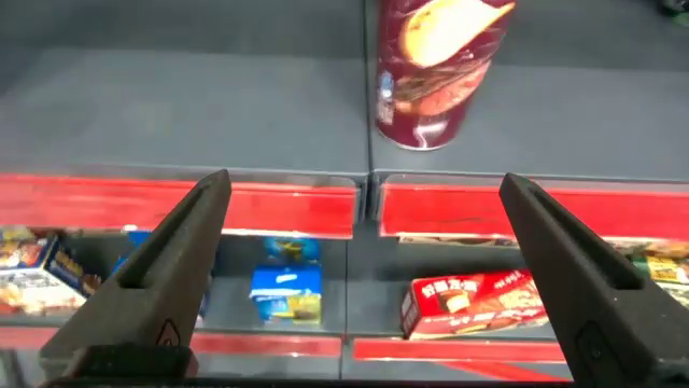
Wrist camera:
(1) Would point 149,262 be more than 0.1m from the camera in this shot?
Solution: no
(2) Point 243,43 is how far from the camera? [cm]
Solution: About 33.6cm from the camera.
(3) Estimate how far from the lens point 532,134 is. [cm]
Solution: About 27.0cm.
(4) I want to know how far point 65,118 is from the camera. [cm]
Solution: 27.2cm or so.
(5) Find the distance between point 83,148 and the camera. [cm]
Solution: That's 25.4cm.
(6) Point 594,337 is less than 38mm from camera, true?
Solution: no
